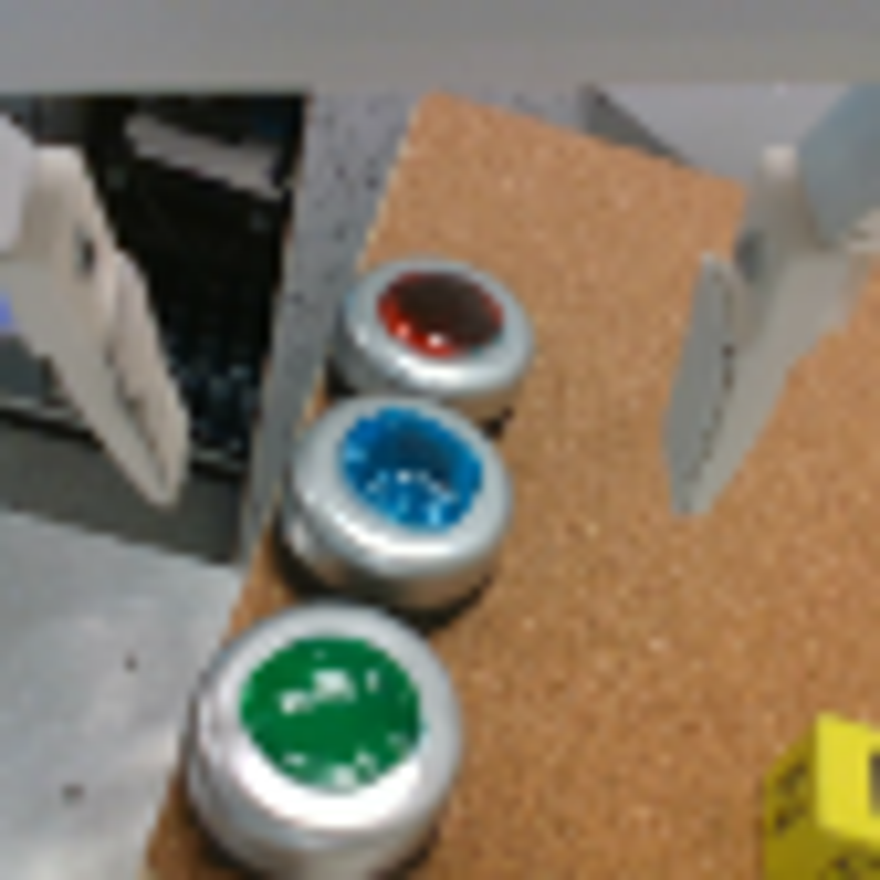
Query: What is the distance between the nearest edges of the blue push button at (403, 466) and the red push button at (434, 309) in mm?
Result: 35
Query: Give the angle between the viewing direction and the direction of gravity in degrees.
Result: 44
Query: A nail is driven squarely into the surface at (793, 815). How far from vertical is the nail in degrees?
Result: 90
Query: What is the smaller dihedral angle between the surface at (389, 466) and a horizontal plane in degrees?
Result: 12
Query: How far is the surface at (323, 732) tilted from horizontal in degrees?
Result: 5
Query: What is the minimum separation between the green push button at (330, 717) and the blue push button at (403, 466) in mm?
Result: 40
